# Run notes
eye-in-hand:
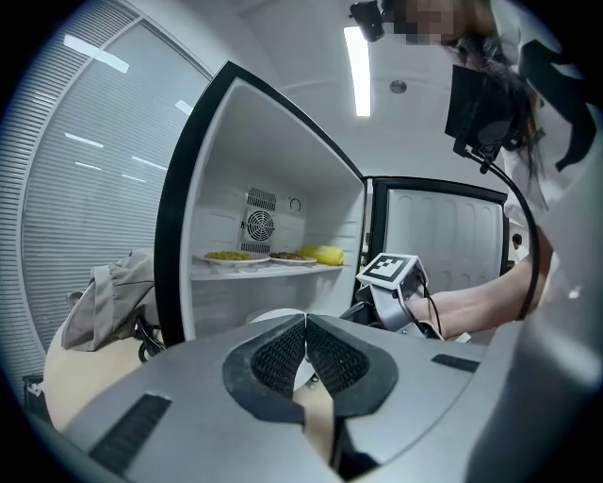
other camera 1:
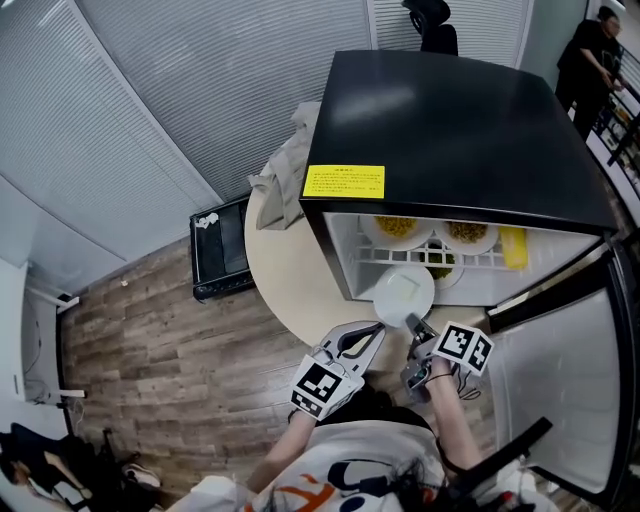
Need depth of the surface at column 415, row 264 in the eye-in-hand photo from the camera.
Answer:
Approximately 0.158 m.
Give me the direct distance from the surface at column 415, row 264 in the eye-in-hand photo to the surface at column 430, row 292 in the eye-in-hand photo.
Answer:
Approximately 0.230 m.
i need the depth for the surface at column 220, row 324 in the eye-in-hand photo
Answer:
Approximately 0.305 m.
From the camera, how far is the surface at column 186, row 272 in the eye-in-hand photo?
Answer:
Approximately 0.104 m.
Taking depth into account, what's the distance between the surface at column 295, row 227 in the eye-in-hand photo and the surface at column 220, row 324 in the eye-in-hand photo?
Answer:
Approximately 0.364 m.
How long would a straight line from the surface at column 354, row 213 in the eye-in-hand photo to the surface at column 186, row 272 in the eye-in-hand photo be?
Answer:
Approximately 0.391 m.
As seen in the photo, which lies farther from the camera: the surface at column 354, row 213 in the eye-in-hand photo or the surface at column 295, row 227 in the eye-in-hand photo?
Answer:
The surface at column 295, row 227 in the eye-in-hand photo.
